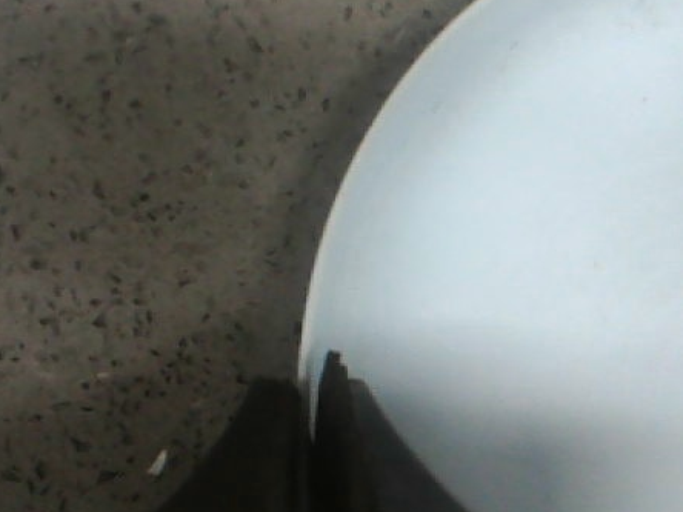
Any idea how far the surface at (468, 94) is from the surface at (471, 189)? Answer in a sentence.
It's about 2.0cm.
Any idea how far the surface at (540, 34) is from the surface at (174, 19)? Answer in a sentence.
It's about 7.5cm.
Any idea how far the surface at (594, 76) is from the surface at (348, 226)? Answer in a sentence.
It's about 6.2cm.
Does the surface at (348, 226) sit beyond the 7cm mark from the camera? Return a boolean.
True
Please report the distance between the lens and the surface at (540, 34). Tell me briefly.
Approximately 15.9cm.
How far is the surface at (594, 76) from me, looking through this camera? Answer in a sentence.
Its depth is about 16.2cm.
